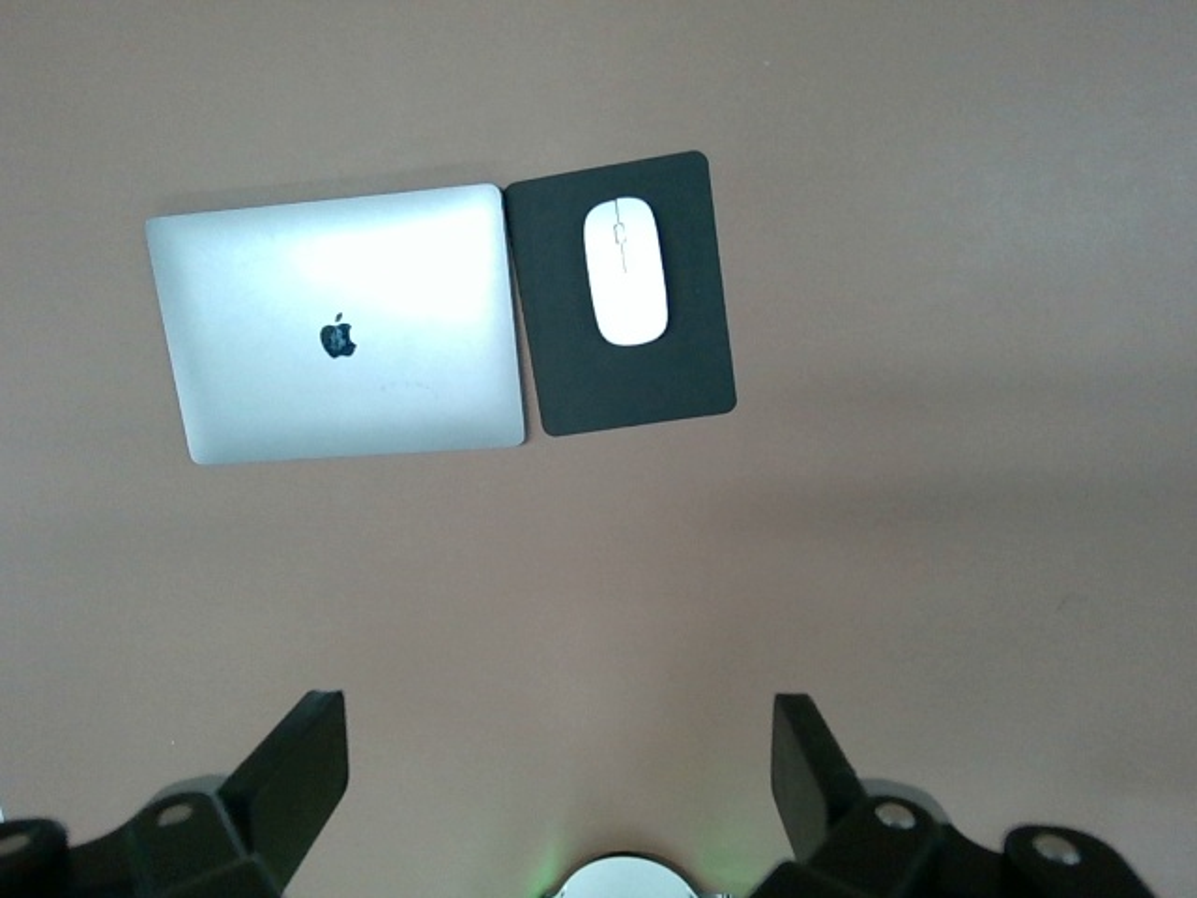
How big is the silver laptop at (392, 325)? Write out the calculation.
True size ≈ 30.4 cm
Edges: (169, 348), (514, 313)
Size in pixels = √((514 − 169)² + (348 − 313)²) = 347 px
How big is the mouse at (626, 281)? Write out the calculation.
True size ≈ 11.4 cm
Edges: (615, 198), (636, 344)
Size in pixels = √((636 − 615)² + (344 − 198)²) = 148 px
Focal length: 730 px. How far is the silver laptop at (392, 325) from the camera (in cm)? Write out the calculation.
Depth = focal length × true size ÷ size in pixels = 730 × 30.4 ÷ 347 = 64.0 cm
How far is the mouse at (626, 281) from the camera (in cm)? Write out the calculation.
Depth = focal length × true size ÷ size in pixels = 730 × 11.4 ÷ 148 = 56.2 cm
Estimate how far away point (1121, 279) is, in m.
0.557
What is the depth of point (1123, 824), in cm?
65.1
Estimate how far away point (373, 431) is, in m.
0.620
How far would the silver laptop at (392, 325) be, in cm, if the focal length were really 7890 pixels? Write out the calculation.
Depth = focal length × true size ÷ size in pixels = 7890 × 30.4 ÷ 347 = 691.2 cm
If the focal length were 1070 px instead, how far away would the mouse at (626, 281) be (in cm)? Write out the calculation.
Depth = focal length × true size ÷ size in pixels = 1070 × 11.4 ÷ 148 = 82.4 cm
